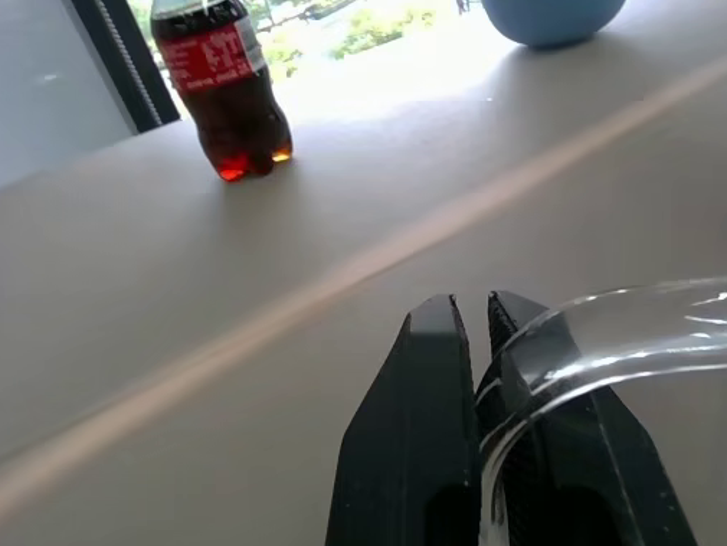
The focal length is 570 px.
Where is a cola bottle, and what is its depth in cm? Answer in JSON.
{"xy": [203, 32], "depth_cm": 31.2}
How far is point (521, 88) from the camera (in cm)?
39.4
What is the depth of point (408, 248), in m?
0.255
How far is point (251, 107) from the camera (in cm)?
33.9
